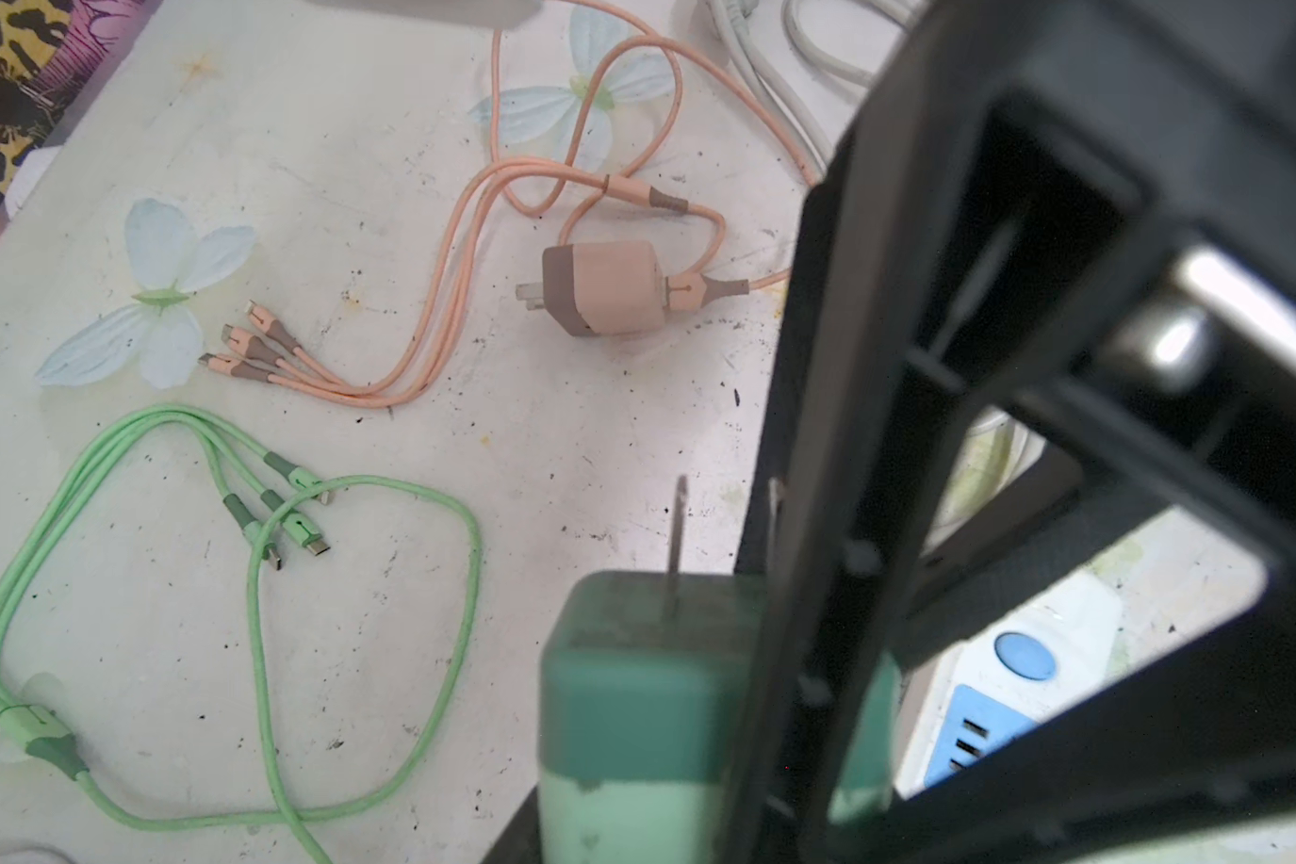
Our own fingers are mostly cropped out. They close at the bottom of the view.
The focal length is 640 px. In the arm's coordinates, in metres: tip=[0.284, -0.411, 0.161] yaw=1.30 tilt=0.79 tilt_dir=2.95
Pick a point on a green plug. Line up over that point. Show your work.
Green plug: pixel (645, 726)
Where the gripper would land: (717, 819)
Gap right in the picture ≈ -0.006 m
Gap up in the picture ≈ 0.014 m
Picture right, in the arm's axes = (cos(yaw), sin(yaw)) = (cos(1.30), sin(1.30)) = (0.267, 0.964)
Picture up, in the arm's axes = (-sin(yaw), cos(yaw)) = (-0.964, 0.267)
Move = gap right × picture right + gap up × picture up = -0.006 × (0.267, 0.964) + 0.014 × (-0.964, 0.267) = (-0.015, -0.002) m
Target = tip + move = (0.284, -0.411) + (-0.015, -0.002) = (0.269, -0.413) m
Distance to move = √((-0.015)² + (-0.002)²) = 0.015 m
Lined up already (within 0.02 m)? 0.015 < 0.02, so yes
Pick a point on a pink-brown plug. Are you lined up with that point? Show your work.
Pink-brown plug: pixel (610, 291)
Where the gripper would land: (717, 819)
Gap right in the picture ≈ -0.054 m
Gap up in the picture ≈ 0.159 m
Picture right, in the arm's axes = (cos(yaw), sin(yaw)) = (cos(1.30), sin(1.30)) = (0.267, 0.964)
Picture up, in the arm's axes = (-sin(yaw), cos(yaw)) = (-0.964, 0.267)
Move = gap right × picture right + gap up × picture up = -0.054 × (0.267, 0.964) + 0.159 × (-0.964, 0.267) = (-0.168, -0.010) m
Target = tip + move = (0.284, -0.411) + (-0.168, -0.010) = (0.116, -0.421) m
Distance to move = √((-0.168)² + (-0.010)²) = 0.168 m
Lined up (within 0.02 m)? 0.168 ≥ 0.02, so no
